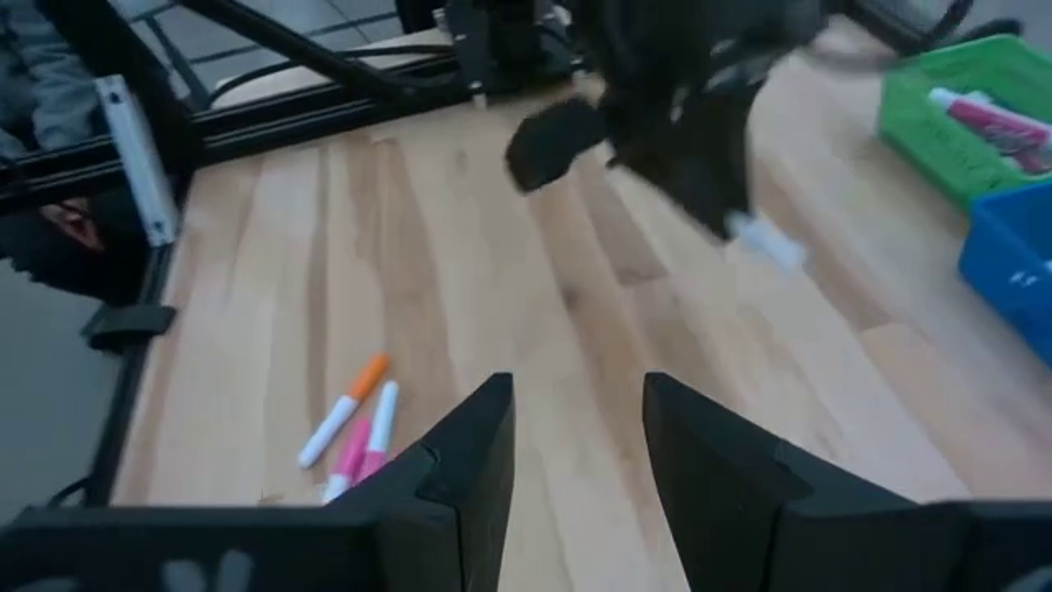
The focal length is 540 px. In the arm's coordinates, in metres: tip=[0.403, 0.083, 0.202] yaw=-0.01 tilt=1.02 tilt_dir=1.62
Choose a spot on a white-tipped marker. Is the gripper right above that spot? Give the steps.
White-tipped marker: at (768, 244)
Where the gripper would land: (590, 587)
Offset right in the picture ≈ 0.105 m
Offset up in the picture ≈ 0.144 m
Picture right, in the arm's axes = (cos(yaw), sin(yaw)) = (cos(-0.01), sin(-0.01)) = (1.000, -0.010)
Picture up, in the arm's axes = (-sin(yaw), cos(yaw)) = (0.010, 1.000)
Move = offset right × picture right + offset up × picture up = 0.105 × (1.000, -0.010) + 0.144 × (0.010, 1.000) = (0.106, 0.143) m
Target = tip + move = (0.403, 0.083) + (0.106, 0.143) = (0.509, 0.226) m
Length of the move = √(0.106² + 0.143²) = 0.178 m
Lined up (within 0.02 m)? 0.178 ≥ 0.02, so no
